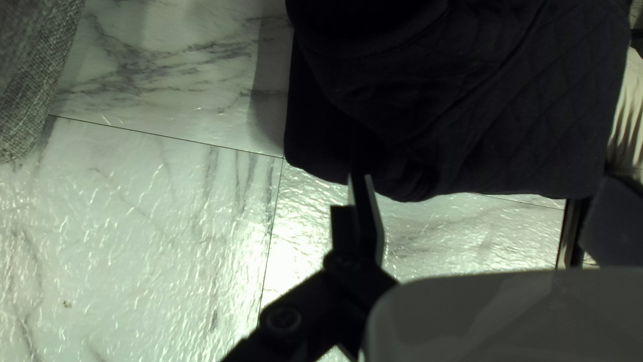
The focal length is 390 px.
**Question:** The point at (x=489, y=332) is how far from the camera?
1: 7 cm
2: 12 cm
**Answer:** 1

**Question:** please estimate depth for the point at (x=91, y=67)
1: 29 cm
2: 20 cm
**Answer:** 2

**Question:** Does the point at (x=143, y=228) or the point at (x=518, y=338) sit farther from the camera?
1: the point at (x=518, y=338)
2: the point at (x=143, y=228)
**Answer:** 2

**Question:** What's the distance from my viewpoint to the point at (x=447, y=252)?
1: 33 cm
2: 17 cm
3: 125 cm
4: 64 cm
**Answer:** 1

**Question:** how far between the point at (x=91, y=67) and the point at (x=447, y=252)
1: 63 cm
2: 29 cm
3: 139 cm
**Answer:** 2

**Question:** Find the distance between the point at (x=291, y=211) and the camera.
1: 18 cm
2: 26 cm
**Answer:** 2

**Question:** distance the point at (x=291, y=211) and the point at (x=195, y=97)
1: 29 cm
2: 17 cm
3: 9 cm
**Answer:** 3

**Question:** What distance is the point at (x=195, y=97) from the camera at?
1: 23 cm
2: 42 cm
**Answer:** 1

